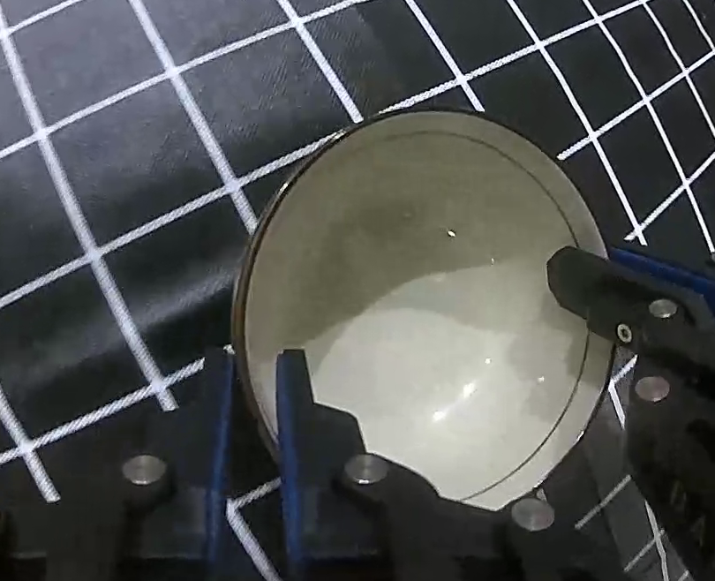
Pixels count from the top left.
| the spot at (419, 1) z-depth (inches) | 8 |
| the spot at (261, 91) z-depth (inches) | 7 |
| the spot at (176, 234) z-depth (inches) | 7 |
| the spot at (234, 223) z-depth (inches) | 7 |
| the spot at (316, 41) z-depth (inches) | 7 |
